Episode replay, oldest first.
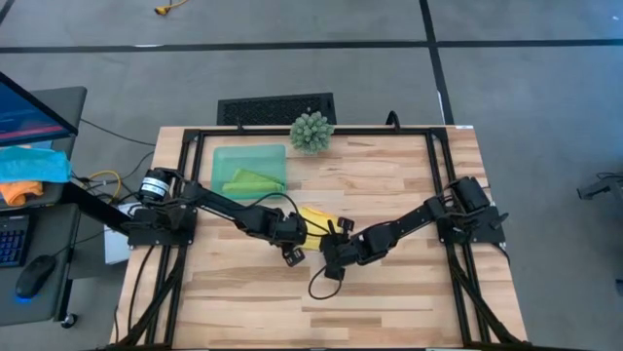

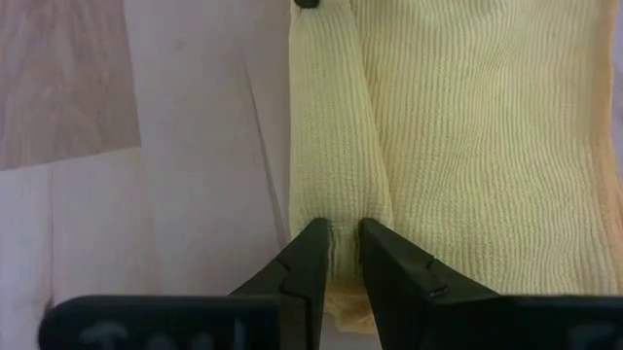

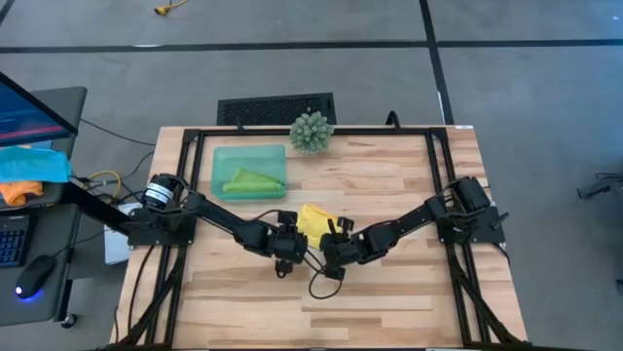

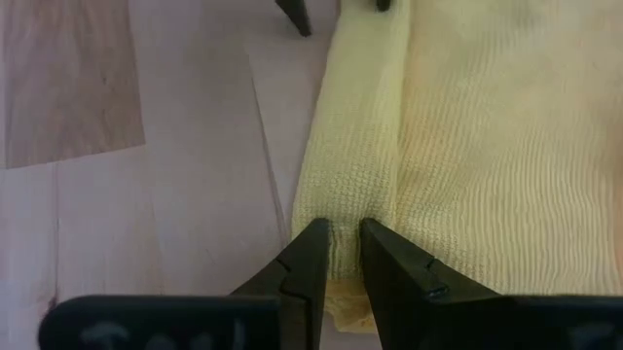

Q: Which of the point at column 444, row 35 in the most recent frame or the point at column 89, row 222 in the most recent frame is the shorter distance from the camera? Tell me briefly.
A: The point at column 89, row 222 in the most recent frame is the nearer one.
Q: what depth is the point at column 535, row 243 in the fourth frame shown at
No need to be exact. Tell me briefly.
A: It's about 4 inches away.
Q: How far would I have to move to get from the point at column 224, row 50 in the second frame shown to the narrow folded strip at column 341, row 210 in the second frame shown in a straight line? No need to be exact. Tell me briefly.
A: That's roughly 3 inches.
